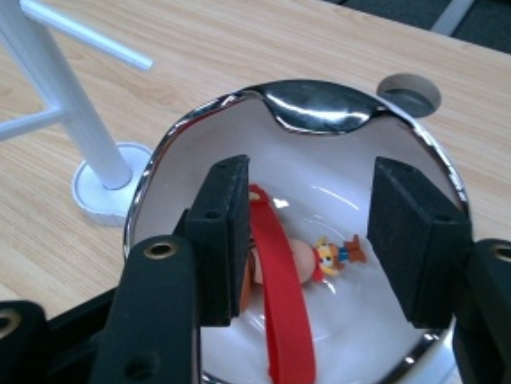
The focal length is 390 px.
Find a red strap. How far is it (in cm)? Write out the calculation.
Location: (284, 301)
Edges: (263, 288), (300, 283)
Apparent span = sqrt((300 - 263)**2 + (288 - 283)**2) = 37 px
True span ~ 1.6 cm
Distance = focal length * true span / apparent span = 390 * 1.6 / 37 = 16.9 cm
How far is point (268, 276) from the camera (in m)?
0.17
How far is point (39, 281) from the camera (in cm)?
23.2
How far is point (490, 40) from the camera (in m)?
1.28
